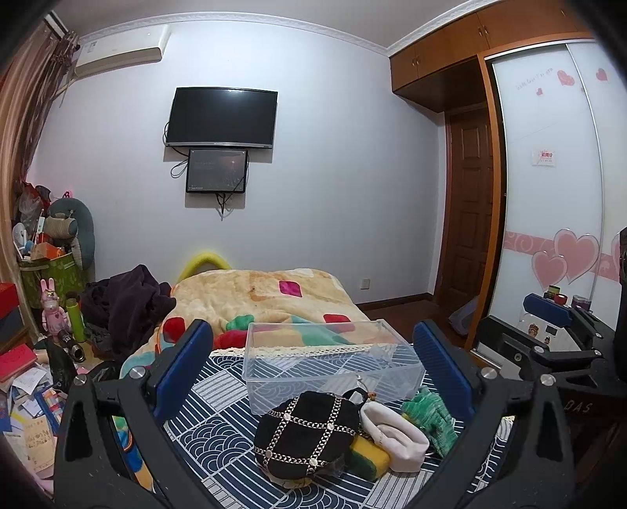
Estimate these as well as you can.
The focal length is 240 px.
pixel x=206, y=441 to the yellow sponge at x=368, y=456 straight line: 192 mm.
white cloth position in the image: x=394, y=437
farther from camera (pixel x=302, y=63 vs the orange patchwork blanket at x=270, y=298): Pixel x=302, y=63.
d(pixel x=419, y=426, pixel x=205, y=289): 802 mm.
green knitted glove (x, y): x=429, y=415
